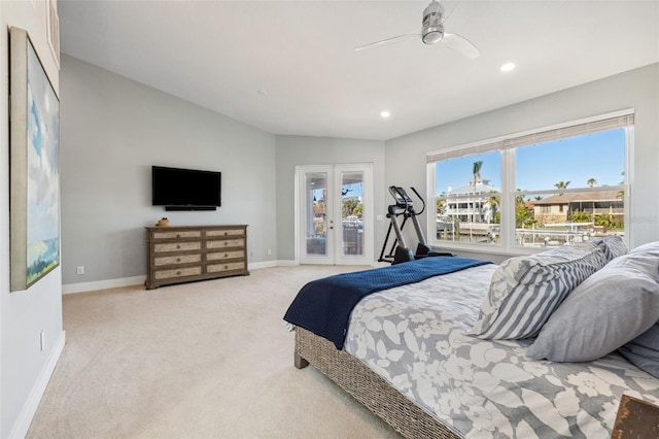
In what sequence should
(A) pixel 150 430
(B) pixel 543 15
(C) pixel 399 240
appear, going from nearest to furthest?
(A) pixel 150 430, (B) pixel 543 15, (C) pixel 399 240

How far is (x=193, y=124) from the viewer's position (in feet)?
16.2

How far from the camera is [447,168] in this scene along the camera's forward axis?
4922mm

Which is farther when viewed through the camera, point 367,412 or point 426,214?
point 426,214

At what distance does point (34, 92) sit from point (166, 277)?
10.5ft

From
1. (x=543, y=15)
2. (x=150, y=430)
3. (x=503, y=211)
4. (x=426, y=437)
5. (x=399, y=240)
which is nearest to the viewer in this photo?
(x=426, y=437)

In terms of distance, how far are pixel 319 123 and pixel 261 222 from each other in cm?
225

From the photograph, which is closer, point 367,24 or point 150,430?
point 150,430

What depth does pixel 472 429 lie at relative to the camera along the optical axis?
1016 millimetres

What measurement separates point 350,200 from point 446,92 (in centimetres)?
283

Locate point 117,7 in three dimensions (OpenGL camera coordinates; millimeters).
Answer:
(-2044, 2044, -2787)

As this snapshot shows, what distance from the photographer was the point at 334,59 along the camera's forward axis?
312 cm

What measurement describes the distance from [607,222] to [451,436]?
12.0ft

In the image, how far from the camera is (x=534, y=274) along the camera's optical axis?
104cm

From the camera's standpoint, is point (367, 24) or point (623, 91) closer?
point (367, 24)

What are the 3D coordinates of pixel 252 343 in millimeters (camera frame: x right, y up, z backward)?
(-631, -1021, -2375)

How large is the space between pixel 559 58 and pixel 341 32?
2.19 meters

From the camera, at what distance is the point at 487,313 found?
1.12 metres

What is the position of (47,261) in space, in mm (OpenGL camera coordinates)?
(-1692, -251, -1733)

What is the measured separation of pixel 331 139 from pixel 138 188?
3.53m

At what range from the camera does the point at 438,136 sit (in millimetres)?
4926

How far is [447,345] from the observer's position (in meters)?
1.16

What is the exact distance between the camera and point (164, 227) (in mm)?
4227
